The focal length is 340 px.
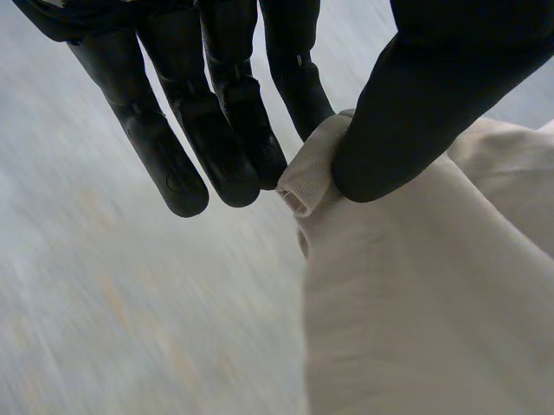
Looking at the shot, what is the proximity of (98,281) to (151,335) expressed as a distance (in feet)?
0.46

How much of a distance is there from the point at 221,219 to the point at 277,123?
0.24 metres

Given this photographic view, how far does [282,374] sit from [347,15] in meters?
0.80

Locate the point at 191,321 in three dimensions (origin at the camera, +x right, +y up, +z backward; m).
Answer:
(-0.144, -0.186, -0.568)

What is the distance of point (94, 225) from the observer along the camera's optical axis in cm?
63.7

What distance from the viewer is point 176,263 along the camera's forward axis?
1.998ft

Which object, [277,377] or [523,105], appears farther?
[523,105]

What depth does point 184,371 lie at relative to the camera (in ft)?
1.75

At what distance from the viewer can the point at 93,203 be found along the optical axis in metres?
0.65

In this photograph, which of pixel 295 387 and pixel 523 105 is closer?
pixel 295 387

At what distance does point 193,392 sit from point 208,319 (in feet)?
0.36

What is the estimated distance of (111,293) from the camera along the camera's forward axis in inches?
22.74

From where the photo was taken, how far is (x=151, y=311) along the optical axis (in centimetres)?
57.6

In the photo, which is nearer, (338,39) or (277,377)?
(277,377)

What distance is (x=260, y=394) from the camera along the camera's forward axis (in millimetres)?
515

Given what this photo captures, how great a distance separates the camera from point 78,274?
0.59 meters

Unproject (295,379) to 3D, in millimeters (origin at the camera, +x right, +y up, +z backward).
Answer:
(28, -263, -523)

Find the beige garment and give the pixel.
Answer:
(407,312)
